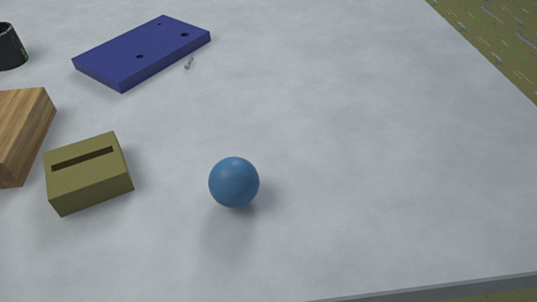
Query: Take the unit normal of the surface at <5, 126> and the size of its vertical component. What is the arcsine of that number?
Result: Approx. 90°.
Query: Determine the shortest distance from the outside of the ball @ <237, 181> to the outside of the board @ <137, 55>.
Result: Approx. 8 inches.
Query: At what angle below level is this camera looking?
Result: Approx. 45°.
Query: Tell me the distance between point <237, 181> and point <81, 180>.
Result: Approx. 5 inches.
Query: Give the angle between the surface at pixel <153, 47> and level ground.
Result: Approx. 0°.
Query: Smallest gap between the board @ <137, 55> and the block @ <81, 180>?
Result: Approx. 4 inches.
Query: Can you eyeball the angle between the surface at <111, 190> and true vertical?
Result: Approx. 0°.
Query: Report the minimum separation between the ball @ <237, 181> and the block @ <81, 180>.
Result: Approx. 3 inches.
